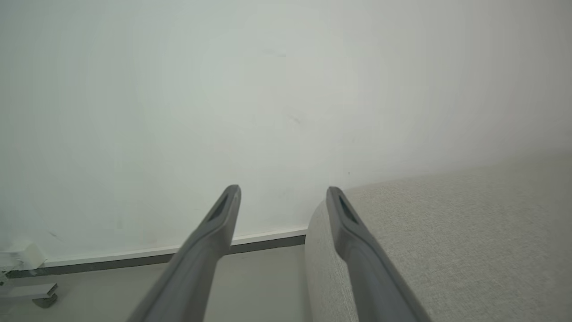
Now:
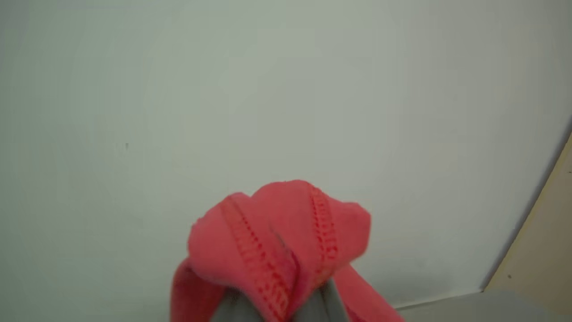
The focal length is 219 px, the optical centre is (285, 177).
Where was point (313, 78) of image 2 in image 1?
out of view
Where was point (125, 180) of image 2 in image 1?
[256, 81]
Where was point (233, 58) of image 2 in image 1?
out of view
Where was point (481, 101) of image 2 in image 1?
out of view
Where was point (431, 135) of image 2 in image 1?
out of view
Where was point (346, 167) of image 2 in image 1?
[430, 17]
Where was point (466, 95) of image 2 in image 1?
out of view
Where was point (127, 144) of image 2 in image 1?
[252, 51]
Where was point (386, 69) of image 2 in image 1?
out of view
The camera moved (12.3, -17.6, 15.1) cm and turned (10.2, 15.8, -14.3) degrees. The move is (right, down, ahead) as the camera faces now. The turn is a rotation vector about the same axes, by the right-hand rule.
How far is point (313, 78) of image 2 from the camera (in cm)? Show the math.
Match in image 1: out of view, so can't triangulate
Estimated depth ≈ 40.6 cm
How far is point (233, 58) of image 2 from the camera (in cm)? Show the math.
Match in image 1: out of view, so can't triangulate
Estimated depth ≈ 37.3 cm
